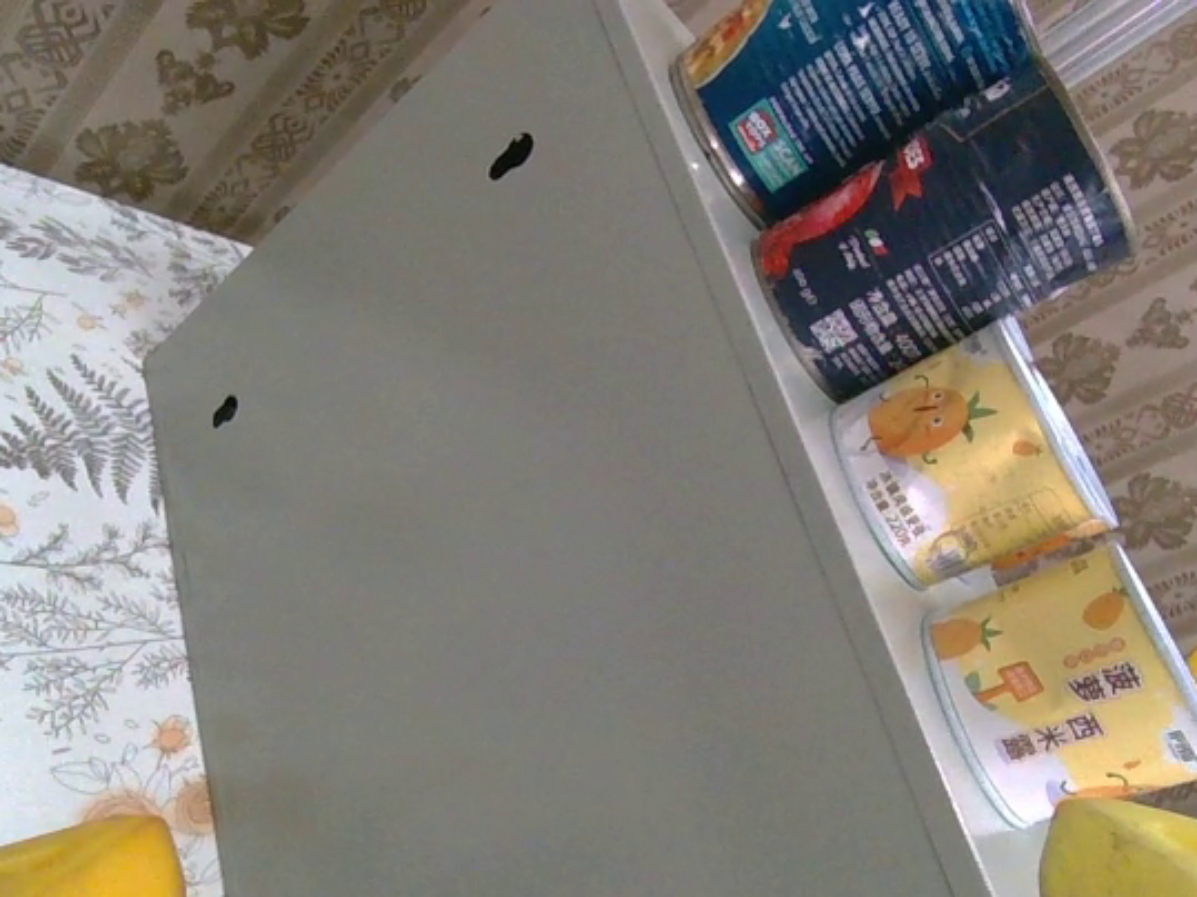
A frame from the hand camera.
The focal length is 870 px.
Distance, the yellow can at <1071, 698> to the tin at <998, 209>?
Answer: 151mm
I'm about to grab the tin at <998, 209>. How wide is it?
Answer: 63mm
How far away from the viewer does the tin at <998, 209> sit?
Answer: 268mm
